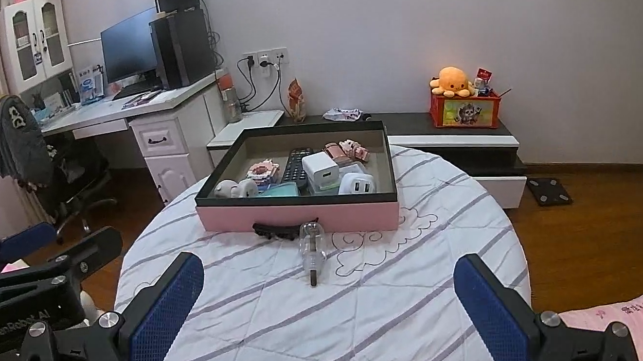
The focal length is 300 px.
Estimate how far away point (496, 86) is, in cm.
140.7
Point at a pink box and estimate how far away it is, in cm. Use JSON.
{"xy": [352, 212], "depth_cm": 38.2}
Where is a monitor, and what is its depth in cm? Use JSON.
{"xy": [128, 45], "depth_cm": 139.8}
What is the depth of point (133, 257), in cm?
37.6
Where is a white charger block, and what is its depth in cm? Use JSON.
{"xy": [322, 170], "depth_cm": 43.0}
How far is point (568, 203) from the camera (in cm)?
130.8
